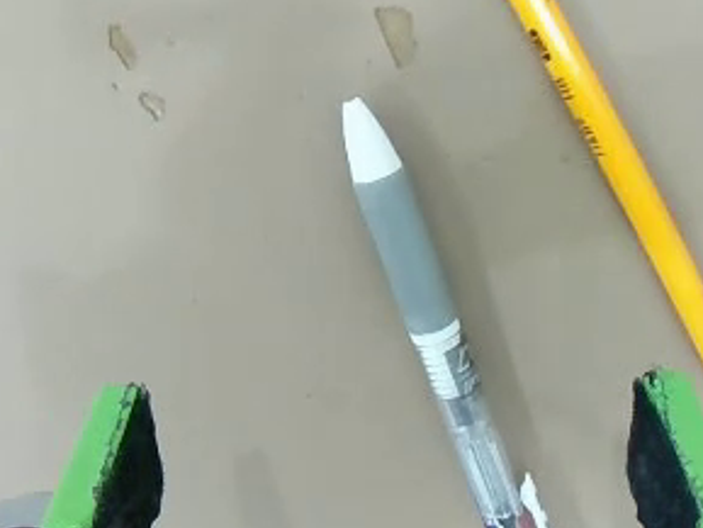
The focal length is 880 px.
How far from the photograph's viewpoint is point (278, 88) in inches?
6.95

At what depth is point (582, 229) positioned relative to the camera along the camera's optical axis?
17.9cm

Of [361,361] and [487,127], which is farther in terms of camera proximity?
[361,361]

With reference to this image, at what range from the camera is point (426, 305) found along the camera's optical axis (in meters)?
0.182

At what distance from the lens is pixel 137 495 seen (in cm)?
12.9

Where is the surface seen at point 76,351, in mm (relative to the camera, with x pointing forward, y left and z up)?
(205, 66, -22)

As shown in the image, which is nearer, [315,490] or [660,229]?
[660,229]

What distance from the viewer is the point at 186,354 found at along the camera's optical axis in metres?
0.201

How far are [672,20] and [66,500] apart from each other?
0.453 ft

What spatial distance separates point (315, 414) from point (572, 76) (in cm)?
9.6

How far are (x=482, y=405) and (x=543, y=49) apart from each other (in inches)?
3.06

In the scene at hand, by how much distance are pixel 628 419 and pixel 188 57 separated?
0.126 meters

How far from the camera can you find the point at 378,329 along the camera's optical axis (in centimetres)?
19.3

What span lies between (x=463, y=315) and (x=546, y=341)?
0.063 ft

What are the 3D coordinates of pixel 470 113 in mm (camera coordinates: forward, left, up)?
(174, -24, 30)

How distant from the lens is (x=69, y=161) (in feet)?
0.618

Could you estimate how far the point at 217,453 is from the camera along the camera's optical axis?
0.690 ft

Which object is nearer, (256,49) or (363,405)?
(256,49)

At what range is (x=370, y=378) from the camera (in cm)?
19.7

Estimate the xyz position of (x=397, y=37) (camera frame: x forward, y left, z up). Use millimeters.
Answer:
(170, -9, 45)

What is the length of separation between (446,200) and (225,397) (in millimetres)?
70
